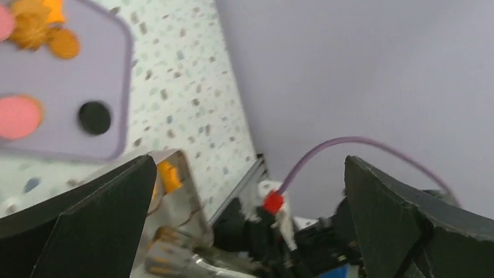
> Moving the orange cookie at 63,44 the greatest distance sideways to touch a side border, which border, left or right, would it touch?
Right
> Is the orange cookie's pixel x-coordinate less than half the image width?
Yes
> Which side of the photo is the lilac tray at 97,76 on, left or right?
Left
